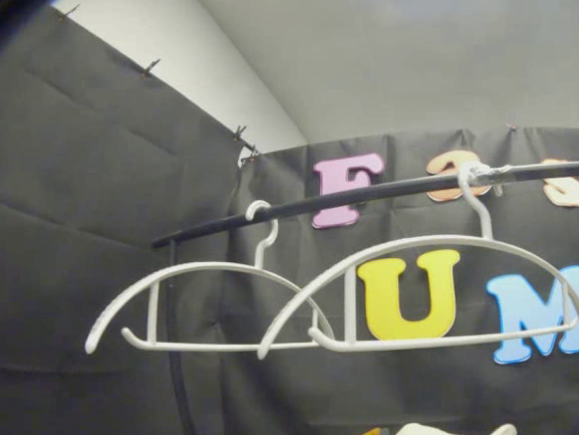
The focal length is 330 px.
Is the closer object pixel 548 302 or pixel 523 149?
pixel 548 302

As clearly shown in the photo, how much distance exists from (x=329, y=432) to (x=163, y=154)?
3.810ft

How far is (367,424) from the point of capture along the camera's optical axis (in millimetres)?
674

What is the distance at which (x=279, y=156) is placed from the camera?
1.518 m

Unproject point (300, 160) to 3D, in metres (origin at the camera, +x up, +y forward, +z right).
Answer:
(0.294, 1.448, 0.039)

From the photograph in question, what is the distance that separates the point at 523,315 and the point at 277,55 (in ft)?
8.424

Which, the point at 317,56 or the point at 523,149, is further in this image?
the point at 317,56

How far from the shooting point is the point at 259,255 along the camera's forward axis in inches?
16.07

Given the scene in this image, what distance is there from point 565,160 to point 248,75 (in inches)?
87.63

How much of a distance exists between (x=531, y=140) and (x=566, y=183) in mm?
266

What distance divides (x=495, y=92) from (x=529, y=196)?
1876mm

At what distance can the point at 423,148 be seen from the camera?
1.198 meters

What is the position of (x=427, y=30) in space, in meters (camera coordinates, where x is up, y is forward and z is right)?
(1.585, 1.811, 0.819)

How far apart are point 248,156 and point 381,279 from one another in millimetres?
1022

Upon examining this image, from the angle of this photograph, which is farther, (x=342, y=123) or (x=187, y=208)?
(x=342, y=123)

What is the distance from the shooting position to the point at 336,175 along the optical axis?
1.300 meters

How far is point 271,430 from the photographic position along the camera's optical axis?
2.525 ft

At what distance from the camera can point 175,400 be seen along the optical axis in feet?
2.598

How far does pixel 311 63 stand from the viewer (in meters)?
2.353

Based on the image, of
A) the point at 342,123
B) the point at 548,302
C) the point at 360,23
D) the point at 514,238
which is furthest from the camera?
the point at 342,123

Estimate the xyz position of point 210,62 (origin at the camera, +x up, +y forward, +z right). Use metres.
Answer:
(1.131, 1.841, -0.597)

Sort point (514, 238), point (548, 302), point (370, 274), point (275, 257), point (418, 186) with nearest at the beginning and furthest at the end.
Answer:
point (418, 186) → point (548, 302) → point (514, 238) → point (370, 274) → point (275, 257)

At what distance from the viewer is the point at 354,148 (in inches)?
53.62
